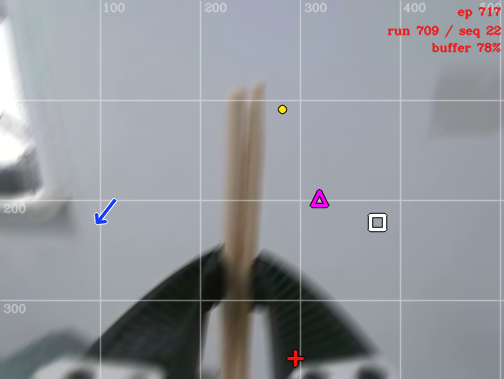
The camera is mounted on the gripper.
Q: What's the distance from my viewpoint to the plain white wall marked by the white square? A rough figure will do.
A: roughly 411 mm
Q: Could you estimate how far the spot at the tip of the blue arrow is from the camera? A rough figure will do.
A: roughly 606 mm
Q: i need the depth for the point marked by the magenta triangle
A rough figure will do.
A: roughly 431 mm
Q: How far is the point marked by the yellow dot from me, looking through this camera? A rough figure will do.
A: roughly 422 mm
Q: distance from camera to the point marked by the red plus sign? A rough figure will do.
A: roughly 79 mm
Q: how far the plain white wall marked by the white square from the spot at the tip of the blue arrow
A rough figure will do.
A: roughly 449 mm
